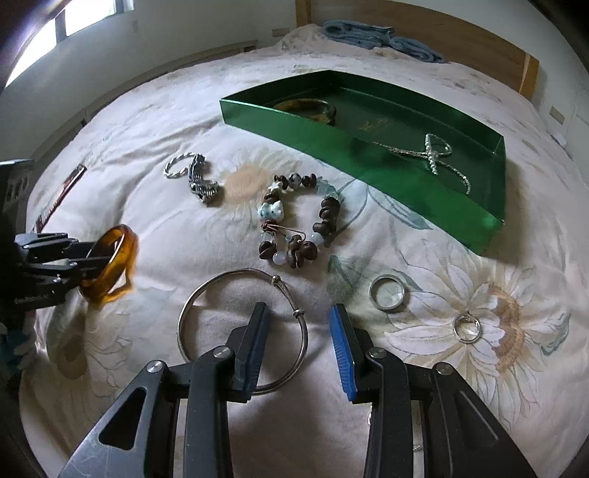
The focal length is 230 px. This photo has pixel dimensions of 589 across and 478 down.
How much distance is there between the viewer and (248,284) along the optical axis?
117mm

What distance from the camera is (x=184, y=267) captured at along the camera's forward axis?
0.124 m

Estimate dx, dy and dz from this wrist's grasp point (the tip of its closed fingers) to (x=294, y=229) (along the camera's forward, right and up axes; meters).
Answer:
(0.007, -0.005, 0.049)

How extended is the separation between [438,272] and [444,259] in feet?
0.039

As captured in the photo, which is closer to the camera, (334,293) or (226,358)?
(226,358)

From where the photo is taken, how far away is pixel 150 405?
4.4 cm

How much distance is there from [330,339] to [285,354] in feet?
0.071

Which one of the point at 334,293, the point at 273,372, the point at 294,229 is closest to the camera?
the point at 273,372

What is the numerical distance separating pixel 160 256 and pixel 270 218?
0.255 feet

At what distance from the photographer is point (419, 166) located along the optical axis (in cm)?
17.4

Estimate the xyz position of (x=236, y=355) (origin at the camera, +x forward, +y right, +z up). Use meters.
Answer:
(0.075, -0.024, -0.039)

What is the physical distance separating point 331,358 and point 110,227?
20.8 cm

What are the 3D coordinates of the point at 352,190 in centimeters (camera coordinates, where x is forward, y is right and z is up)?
(15.8, 3.8, 4.4)

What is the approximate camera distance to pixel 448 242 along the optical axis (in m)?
0.127

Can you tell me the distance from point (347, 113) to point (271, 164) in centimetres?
14.5

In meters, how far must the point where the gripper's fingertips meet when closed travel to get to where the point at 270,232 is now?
0.051

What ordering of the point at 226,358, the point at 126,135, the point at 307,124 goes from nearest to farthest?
1. the point at 226,358
2. the point at 307,124
3. the point at 126,135

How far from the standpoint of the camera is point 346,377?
2.81 inches

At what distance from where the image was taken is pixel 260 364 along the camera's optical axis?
0.080 meters

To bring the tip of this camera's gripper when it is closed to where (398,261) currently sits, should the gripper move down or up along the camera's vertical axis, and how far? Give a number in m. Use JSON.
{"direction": "up", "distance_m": 0.030}

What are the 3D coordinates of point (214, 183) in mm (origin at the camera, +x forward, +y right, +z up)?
(164, -68, 53)

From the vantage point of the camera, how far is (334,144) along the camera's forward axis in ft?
0.521

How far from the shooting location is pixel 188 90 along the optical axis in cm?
41.6

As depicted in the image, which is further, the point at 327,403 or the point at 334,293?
the point at 334,293

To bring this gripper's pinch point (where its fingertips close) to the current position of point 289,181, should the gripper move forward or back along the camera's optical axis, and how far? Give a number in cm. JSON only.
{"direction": "forward", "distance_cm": 2.6}

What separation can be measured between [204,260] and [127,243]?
0.076 m

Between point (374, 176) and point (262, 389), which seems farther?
point (374, 176)
